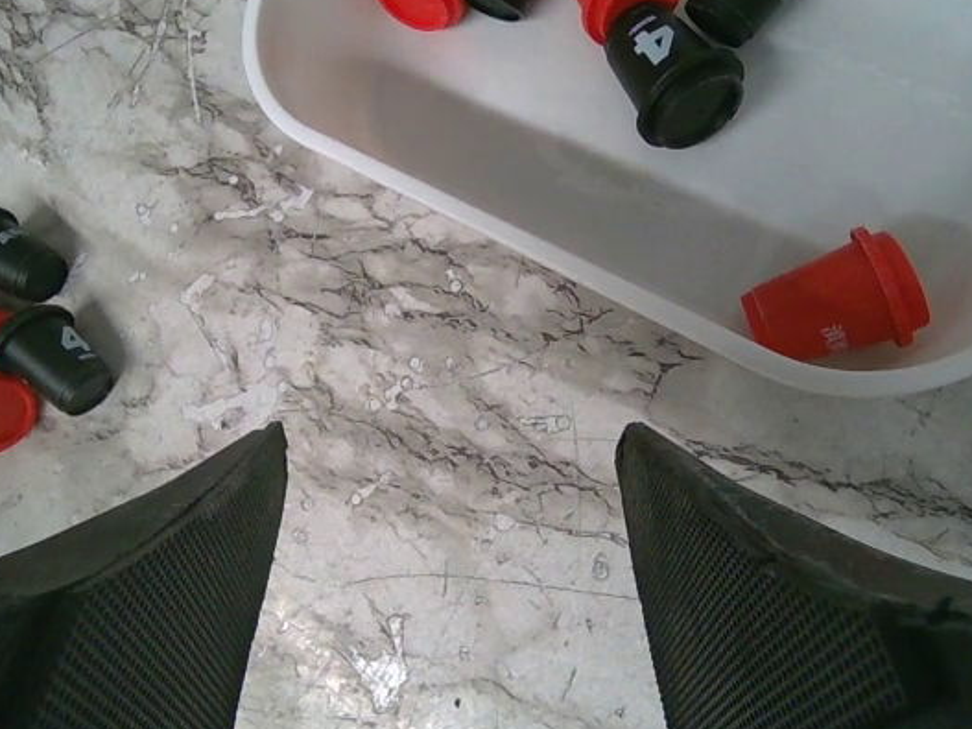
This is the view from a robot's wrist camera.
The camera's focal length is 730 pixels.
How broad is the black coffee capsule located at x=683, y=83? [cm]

3.1

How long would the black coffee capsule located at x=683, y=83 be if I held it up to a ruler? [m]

0.047

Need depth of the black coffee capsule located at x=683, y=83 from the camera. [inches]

8.6

